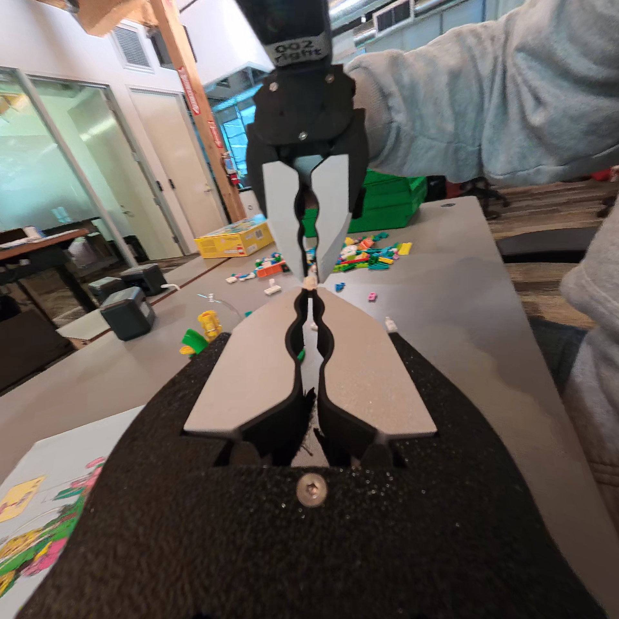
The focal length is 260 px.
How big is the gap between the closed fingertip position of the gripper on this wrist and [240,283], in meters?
0.39

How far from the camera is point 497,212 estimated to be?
2.63 meters

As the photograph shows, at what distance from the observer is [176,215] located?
14.176ft

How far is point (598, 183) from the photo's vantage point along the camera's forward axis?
275.9 centimetres

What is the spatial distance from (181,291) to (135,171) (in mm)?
4700

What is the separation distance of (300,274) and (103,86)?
5133 mm

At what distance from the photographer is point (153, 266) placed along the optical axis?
56.6 cm

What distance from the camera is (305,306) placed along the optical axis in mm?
120

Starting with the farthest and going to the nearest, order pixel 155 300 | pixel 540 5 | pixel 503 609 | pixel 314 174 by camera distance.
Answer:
pixel 155 300 > pixel 540 5 > pixel 314 174 > pixel 503 609

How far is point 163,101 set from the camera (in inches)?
162.73

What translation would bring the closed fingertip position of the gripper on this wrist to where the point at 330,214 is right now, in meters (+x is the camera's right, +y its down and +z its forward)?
(0.015, -0.060, 0.048)

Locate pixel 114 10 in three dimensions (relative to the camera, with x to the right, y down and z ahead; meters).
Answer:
(-2.218, -3.407, 2.956)

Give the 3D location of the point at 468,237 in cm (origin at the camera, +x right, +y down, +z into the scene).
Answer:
(26.9, -12.1, 43.9)

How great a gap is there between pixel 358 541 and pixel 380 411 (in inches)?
1.16

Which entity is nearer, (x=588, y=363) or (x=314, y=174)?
(x=314, y=174)

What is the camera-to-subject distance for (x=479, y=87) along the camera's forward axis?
25.6 centimetres

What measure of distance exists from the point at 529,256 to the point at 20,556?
58.7 cm

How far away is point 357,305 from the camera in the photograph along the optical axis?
0.33m

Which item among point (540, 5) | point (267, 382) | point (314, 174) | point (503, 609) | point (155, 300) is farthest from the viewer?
point (155, 300)

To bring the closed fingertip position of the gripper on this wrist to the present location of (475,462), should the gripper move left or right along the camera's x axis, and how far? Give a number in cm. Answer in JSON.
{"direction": "right", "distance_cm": 3.6}

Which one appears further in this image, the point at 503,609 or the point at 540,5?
the point at 540,5

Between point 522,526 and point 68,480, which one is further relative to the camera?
point 68,480

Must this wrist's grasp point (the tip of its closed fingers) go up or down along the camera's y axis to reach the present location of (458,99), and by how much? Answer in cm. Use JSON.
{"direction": "up", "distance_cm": 20.1}

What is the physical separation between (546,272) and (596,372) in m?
1.84

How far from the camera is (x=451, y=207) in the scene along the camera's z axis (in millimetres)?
635

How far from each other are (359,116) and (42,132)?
458.6 centimetres

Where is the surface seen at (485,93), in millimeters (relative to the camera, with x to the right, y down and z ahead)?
(174, -214, 257)
